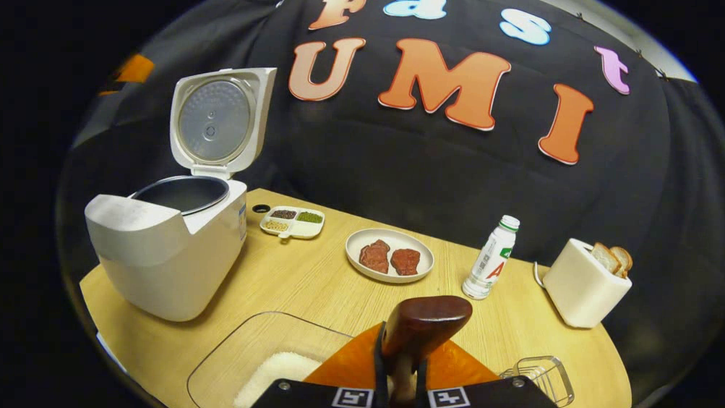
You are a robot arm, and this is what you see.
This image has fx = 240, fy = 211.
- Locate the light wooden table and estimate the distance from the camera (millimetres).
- (x=309, y=285), 397 millimetres
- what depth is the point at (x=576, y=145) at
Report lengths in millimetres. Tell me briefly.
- Close to 484 millimetres.
